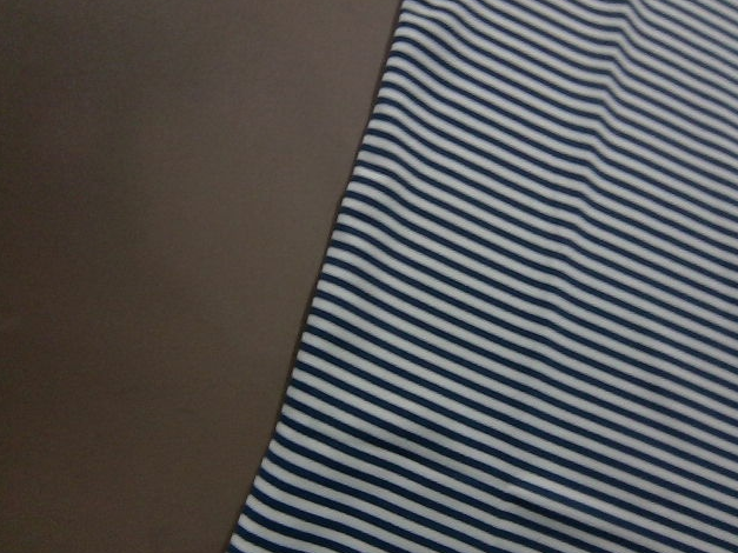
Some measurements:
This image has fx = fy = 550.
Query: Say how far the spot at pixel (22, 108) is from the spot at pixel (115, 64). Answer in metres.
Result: Around 0.035 metres.
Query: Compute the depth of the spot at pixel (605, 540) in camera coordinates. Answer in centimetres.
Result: Around 20.8 centimetres.
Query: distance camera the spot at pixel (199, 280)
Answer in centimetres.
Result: Around 19.0 centimetres.
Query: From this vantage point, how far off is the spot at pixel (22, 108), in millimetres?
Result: Around 190 millimetres.
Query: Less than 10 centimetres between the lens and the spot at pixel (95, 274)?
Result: No.
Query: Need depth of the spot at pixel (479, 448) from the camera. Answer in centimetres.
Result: Around 20.3 centimetres.
